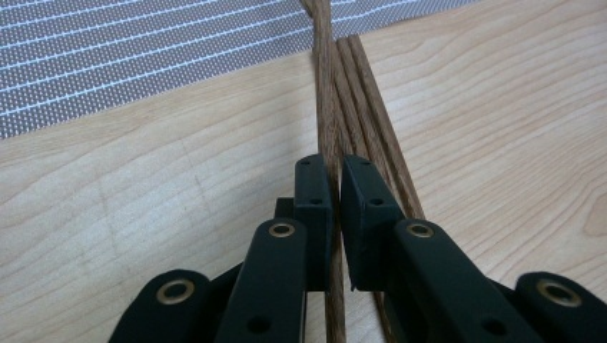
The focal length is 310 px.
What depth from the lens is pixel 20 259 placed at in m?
0.115

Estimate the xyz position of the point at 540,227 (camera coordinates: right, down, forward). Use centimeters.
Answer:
(11.3, 2.7, 14.8)

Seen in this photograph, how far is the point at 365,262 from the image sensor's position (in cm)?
8.0

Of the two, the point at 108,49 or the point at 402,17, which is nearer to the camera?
the point at 108,49

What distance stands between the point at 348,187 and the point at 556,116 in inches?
6.26

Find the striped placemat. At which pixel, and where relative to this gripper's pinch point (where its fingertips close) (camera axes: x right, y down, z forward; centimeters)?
[142, 57], offset (-9.0, -6.5, 4.1)

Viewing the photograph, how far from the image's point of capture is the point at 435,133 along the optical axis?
0.160 metres

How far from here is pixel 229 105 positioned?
15.1cm

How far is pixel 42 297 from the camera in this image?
0.367 ft

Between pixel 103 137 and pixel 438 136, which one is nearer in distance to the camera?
pixel 103 137

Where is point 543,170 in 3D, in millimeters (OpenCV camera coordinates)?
(125, -1, 160)

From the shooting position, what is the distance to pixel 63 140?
13.4cm

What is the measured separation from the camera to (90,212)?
0.409ft

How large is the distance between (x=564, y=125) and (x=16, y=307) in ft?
0.881

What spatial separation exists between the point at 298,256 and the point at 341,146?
0.293 ft

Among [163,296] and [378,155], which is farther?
[378,155]

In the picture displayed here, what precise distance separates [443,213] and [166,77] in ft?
0.485

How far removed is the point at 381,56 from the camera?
176 millimetres
